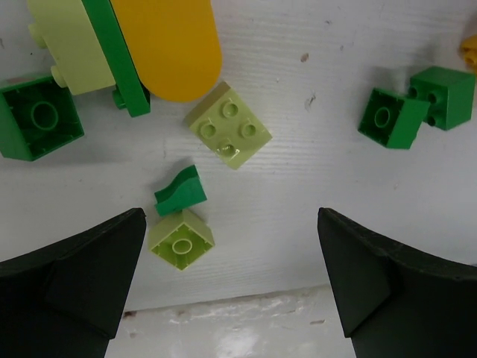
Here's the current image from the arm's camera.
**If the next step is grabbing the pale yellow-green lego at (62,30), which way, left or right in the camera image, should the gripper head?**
Left

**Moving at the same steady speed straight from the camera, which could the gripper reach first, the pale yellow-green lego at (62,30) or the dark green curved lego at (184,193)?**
The pale yellow-green lego

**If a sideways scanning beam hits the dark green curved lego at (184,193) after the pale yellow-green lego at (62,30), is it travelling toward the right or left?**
Right

